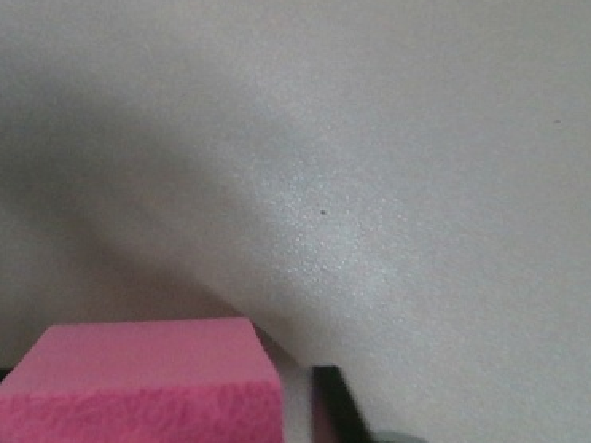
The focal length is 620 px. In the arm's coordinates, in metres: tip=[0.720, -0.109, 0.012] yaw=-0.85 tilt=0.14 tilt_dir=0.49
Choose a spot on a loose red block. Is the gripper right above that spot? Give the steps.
Loose red block: at (140, 439)
Going straight down, the gripper lands at: (167, 384)
Gap right in the picture ≈ -0.003 m
Gap up in the picture ≈ 0.004 m
Picture right, in the arm's axes = (cos(yaw), sin(yaw)) = (cos(-0.85), sin(-0.85)) = (0.660, -0.751)
Picture up, in the arm's axes = (-sin(yaw), cos(yaw)) = (0.751, 0.660)
Move = gap right × picture right + gap up × picture up = -0.003 × (0.660, -0.751) + 0.004 × (0.751, 0.660) = (0.001, 0.005) m
New position = tip + move = (0.720, -0.109) + (0.001, 0.005) = (0.721, -0.104) m
Distance to move = √(0.001² + 0.005²) = 0.005 m
Lined up (within 0.02 m)? 0.005 < 0.02, so yes
